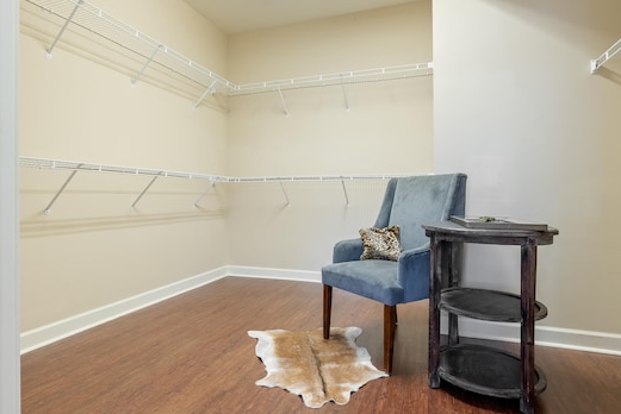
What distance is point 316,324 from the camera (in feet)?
7.81

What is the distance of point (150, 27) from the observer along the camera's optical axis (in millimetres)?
2689

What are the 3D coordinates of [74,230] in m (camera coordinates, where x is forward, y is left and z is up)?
(2.13, 1.50, -0.15)

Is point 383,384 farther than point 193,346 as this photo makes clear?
No

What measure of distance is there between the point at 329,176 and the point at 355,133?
0.51m

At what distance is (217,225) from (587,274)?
3.02 metres

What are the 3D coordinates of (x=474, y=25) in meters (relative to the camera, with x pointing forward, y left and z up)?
(2.19, -1.01, 1.12)

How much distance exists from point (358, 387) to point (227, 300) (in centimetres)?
156

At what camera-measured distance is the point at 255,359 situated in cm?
186

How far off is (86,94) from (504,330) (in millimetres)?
3009

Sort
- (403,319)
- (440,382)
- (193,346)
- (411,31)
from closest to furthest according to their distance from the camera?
(440,382) < (193,346) < (403,319) < (411,31)

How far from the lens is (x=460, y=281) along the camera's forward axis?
2210 millimetres

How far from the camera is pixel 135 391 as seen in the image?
1.53 m

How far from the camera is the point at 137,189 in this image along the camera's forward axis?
2.63 m

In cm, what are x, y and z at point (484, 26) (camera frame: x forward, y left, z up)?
(218, -106, 111)

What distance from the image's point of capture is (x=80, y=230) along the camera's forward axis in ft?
7.13

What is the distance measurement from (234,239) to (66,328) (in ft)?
6.20

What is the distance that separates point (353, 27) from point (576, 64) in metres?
1.96

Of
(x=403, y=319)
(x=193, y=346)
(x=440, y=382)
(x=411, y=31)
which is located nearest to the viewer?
(x=440, y=382)

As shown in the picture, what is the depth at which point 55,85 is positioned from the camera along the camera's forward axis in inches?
77.9

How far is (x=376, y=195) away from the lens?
3.36 meters

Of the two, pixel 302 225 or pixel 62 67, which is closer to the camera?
pixel 62 67

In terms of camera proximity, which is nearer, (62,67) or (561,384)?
(561,384)
